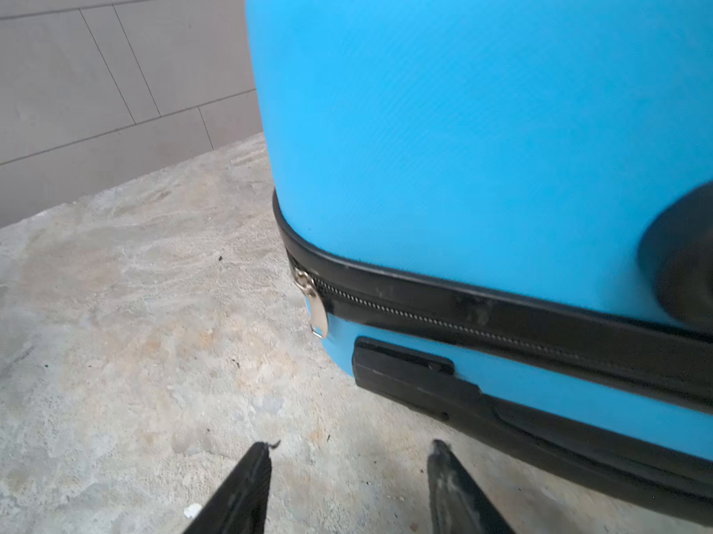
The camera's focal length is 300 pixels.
Input: So how far away from us is point 133,465 in this picture?
Output: ~172 mm
Input: Please report the distance between the lens and point 96,493.
Output: ~161 mm
Input: From where the camera is, is point 555,51 the more distant one compared to point 222,366? Answer yes or no.
Output: no
Input: Measured from the camera, is point 65,333 farther than point 423,93? Answer yes or no.
Output: yes
Input: how far away is point 11,355 from the camera in this shot
Output: ~231 mm
